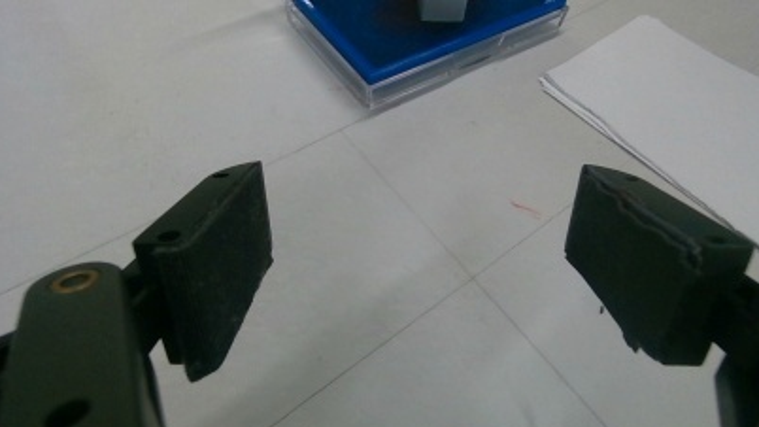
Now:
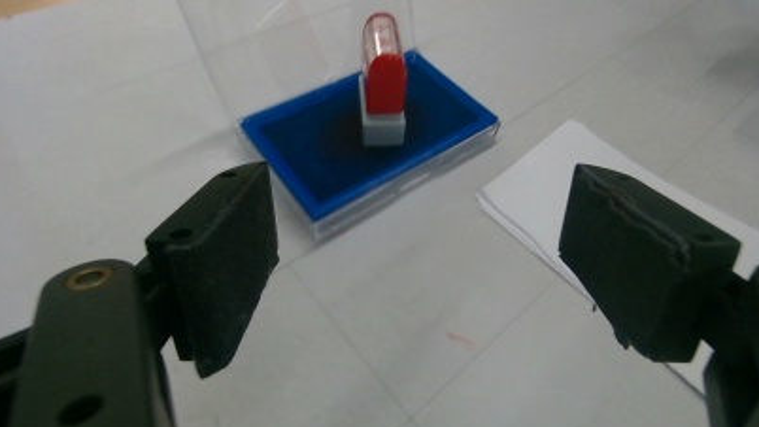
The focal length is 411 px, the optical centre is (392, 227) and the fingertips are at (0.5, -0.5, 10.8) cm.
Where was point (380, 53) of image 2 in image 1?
out of view
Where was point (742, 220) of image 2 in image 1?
out of view
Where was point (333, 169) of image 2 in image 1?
[388, 39]
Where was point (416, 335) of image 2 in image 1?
[477, 202]
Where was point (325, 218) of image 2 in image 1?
[381, 82]
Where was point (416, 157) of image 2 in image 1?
[476, 34]
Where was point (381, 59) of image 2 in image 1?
out of view
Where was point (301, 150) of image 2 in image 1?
[354, 21]
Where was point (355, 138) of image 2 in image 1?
[412, 12]
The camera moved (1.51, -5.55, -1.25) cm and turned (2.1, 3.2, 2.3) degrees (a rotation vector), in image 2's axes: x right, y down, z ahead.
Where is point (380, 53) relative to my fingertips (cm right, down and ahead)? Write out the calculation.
In image 1: out of view, so can't triangulate
Depth ≈ 19.2 cm
Right of the camera = (x - centre x) × depth / focal length = (380 - 392) × 19.2 / 411 = -0.6 cm
Down from the camera = (y - centre y) × depth / focal length = (53 - 227) × 19.2 / 411 = -8.1 cm
Offset = (right, down, depth) - fingertips = (-0.6, -8.1, 19.2) - (0.5, -0.5, 10.8) = (-1.1, -7.6, 8.4) cm
Is that point where the fingertips would close? no
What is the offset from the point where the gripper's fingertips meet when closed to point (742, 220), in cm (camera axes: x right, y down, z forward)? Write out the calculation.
In image 1: out of view, so can't triangulate
Depth ≈ 24.4 cm
Right of the camera ≈ 21.0 cm
Down from the camera ≈ -0.4 cm
Offset = (right, down, depth) - fingertips = (21.0, -0.4, 24.4) - (0.5, -0.5, 10.8) = (20.5, 0.1, 13.6) cm
Is that point where the fingertips would close? no
